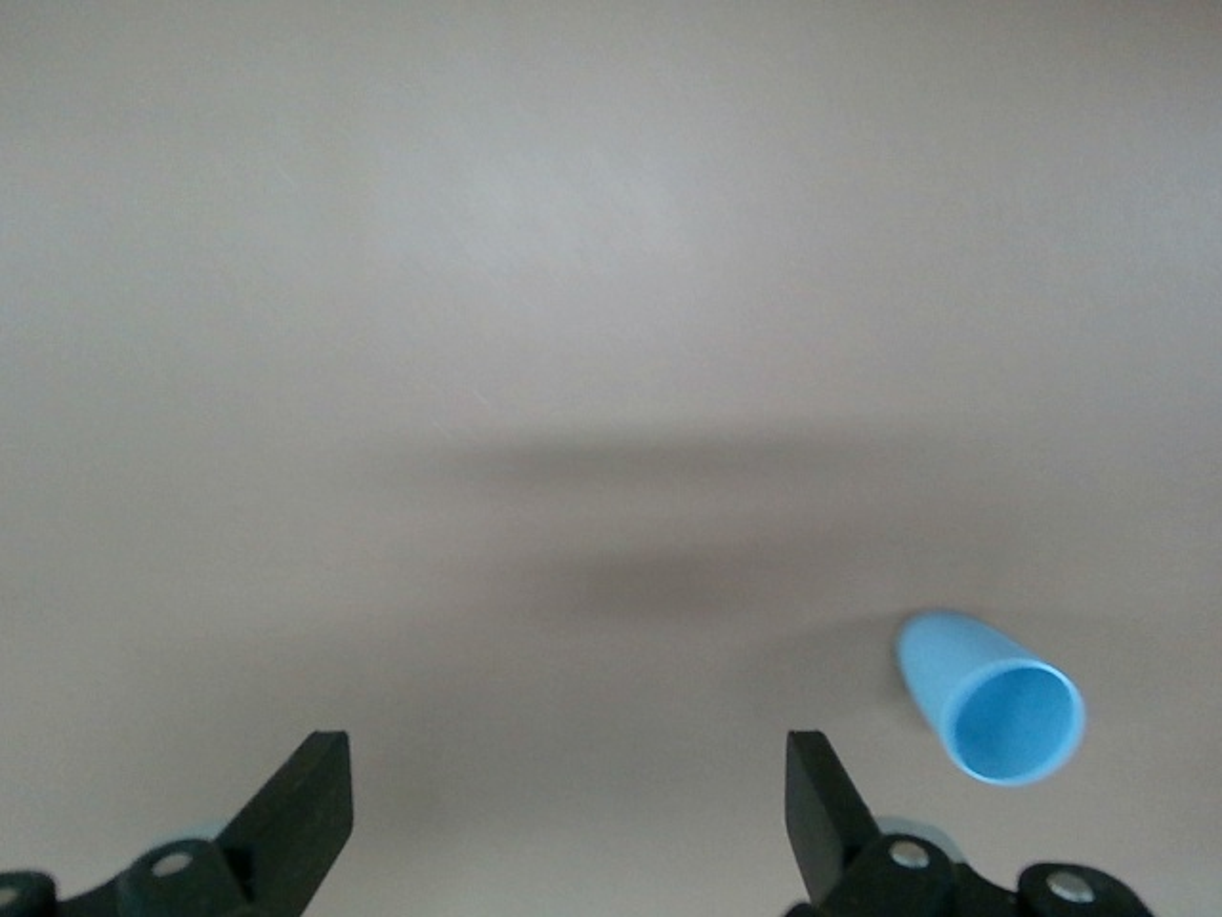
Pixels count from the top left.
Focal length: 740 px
Could you tell me the width of the blue cup?
A: 215 millimetres B: 108 millimetres C: 152 millimetres D: 77 millimetres
D: 77 millimetres
Next: overall length of the blue cup.
A: 54 millimetres B: 123 millimetres C: 81 millimetres
B: 123 millimetres
